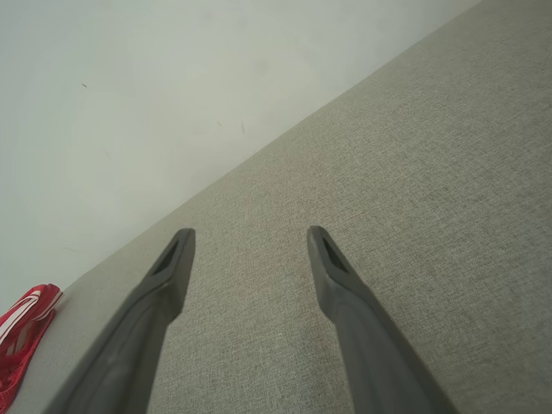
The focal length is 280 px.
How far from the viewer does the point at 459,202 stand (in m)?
0.17

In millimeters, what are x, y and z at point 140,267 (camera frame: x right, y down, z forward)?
(-180, 80, 362)

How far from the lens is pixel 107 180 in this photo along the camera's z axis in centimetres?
59.0

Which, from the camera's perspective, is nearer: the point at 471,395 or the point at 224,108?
the point at 471,395

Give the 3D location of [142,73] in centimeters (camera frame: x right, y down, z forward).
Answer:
(-22.9, -22.9, 49.1)

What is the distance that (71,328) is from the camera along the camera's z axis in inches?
14.11

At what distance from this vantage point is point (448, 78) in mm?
263

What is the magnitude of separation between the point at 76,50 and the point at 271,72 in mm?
327

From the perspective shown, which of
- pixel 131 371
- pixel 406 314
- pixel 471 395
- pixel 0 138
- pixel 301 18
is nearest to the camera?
pixel 131 371

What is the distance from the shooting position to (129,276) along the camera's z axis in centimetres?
36.0

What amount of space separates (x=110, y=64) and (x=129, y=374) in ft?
1.85

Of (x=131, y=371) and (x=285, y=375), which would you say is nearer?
(x=131, y=371)

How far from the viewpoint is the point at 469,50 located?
280mm

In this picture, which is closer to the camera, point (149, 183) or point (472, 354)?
point (472, 354)

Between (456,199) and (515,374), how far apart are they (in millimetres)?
96

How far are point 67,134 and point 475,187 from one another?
648 millimetres

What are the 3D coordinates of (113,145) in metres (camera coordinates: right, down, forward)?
(-0.321, -0.121, 0.553)

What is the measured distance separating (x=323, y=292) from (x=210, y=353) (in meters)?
0.15

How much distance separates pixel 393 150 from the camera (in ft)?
0.76

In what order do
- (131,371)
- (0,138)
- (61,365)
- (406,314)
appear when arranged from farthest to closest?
(0,138)
(61,365)
(406,314)
(131,371)

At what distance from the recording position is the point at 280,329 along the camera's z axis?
17.9 cm

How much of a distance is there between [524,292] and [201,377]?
0.640 ft

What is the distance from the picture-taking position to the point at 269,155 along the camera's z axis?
0.36 meters
